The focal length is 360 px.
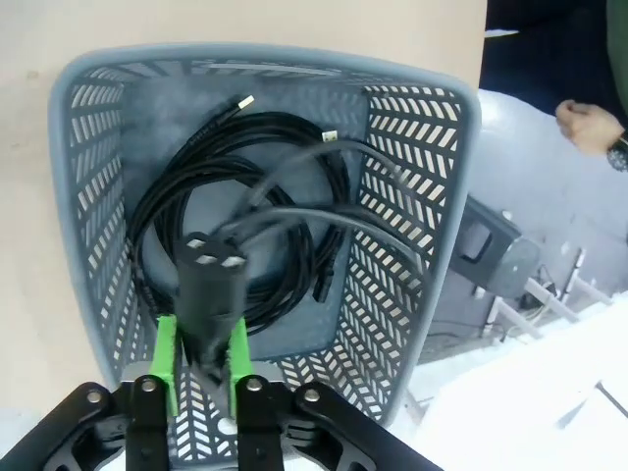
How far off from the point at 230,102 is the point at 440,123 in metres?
0.153

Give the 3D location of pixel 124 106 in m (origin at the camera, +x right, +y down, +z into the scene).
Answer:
(-0.140, -0.100, 0.224)

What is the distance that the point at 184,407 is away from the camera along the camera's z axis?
30.0cm

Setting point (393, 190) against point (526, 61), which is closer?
point (393, 190)

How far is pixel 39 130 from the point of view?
0.686 feet

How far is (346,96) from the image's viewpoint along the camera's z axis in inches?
10.94

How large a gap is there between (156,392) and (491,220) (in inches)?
53.73

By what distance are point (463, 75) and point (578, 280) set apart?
104.66 inches

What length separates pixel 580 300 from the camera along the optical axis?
2379mm

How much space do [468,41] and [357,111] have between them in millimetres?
143

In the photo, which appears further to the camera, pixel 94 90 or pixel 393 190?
pixel 393 190

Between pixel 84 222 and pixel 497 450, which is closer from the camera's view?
pixel 84 222

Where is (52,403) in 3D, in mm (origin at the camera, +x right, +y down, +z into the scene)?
(-313, 193, 314)

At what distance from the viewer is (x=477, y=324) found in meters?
1.938

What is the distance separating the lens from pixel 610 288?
2.639 metres

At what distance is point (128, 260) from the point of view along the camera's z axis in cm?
26.1

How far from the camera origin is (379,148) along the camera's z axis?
282mm
